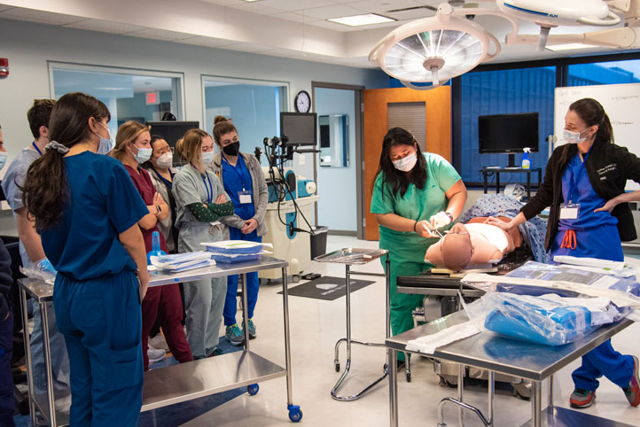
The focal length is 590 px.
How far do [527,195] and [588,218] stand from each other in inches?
176

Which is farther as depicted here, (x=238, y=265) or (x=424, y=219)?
(x=424, y=219)

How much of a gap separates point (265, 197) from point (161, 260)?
1.59m

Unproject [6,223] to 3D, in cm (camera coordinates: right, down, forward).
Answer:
(-243, 8, 455)

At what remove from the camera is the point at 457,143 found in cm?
844

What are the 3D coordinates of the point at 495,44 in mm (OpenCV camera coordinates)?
(525, -504, 1749)

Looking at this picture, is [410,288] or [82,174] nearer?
[82,174]

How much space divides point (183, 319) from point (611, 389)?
2556 millimetres

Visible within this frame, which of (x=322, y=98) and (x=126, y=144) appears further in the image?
(x=322, y=98)

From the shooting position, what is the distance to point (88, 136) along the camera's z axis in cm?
202

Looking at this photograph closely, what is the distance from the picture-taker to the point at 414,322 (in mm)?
3279

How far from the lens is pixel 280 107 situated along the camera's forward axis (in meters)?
7.27

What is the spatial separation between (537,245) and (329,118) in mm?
5751

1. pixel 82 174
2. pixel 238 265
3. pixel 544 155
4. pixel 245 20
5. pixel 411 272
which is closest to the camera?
pixel 82 174

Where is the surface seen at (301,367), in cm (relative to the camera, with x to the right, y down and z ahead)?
(-11, 94, 359)

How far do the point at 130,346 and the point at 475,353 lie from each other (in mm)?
1219

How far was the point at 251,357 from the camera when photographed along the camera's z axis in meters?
3.12

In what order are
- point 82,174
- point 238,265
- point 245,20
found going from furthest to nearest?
point 245,20, point 238,265, point 82,174

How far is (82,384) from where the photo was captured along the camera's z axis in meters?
2.09

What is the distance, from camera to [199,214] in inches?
140

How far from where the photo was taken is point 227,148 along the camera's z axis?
13.0ft

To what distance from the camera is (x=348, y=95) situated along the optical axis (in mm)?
8534

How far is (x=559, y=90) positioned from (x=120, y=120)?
16.8 feet
